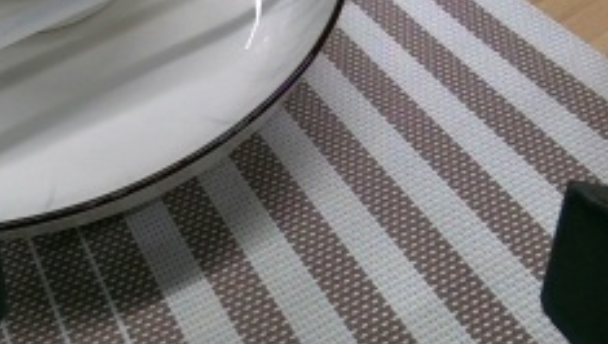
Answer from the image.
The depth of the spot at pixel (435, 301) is 133 mm.
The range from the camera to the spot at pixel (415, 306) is 132 mm.
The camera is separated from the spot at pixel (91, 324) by 126 mm.
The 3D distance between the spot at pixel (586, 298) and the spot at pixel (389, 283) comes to 53 mm.
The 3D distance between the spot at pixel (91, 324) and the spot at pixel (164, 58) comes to 84 mm.
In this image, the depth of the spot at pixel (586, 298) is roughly 87 mm.
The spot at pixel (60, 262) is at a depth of 135 mm.
